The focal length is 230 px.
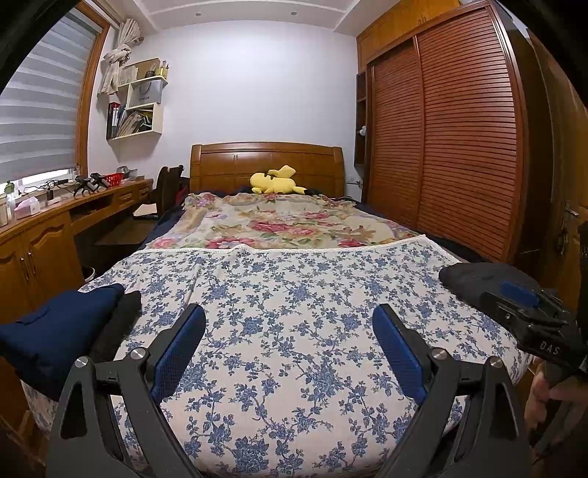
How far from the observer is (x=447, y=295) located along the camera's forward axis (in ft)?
1.738

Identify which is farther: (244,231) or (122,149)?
(122,149)

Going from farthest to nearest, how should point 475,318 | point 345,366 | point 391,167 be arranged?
point 391,167
point 475,318
point 345,366

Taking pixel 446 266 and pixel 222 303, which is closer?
pixel 222 303

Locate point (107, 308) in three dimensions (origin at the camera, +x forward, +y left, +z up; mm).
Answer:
(328, 356, -120)

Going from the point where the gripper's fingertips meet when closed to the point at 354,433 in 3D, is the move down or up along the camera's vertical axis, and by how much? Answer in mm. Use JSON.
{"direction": "down", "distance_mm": 211}

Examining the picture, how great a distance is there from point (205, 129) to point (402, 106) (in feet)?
5.253

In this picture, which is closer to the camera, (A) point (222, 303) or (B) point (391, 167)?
(A) point (222, 303)

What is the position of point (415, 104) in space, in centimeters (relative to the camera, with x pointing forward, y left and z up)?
(102.2, -77.0, 86.8)

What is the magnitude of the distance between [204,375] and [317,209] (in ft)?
4.542

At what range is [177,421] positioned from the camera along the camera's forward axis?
0.204m

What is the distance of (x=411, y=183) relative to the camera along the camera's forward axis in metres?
1.206

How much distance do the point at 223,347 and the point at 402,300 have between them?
452 mm

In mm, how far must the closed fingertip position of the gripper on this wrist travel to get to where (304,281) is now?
505

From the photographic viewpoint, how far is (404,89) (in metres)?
1.078

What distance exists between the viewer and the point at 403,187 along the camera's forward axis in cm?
129.1

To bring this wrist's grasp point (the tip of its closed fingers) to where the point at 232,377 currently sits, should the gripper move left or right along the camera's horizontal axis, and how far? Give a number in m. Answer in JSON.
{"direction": "left", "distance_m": 0.088}

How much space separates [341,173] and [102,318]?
2072mm

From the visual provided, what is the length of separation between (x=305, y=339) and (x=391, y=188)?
1.347 m

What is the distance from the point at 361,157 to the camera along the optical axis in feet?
6.242

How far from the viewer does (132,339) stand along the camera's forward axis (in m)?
0.348

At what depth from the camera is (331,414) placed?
246 millimetres

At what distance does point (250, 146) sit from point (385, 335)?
1978 mm

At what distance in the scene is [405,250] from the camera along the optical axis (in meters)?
0.824

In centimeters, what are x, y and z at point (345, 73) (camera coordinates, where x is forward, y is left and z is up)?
(171.6, -56.5, 171.9)

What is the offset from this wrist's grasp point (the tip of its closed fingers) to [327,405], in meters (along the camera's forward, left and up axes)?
(0.131, -0.055, -0.190)

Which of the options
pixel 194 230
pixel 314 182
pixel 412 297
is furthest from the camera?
pixel 314 182
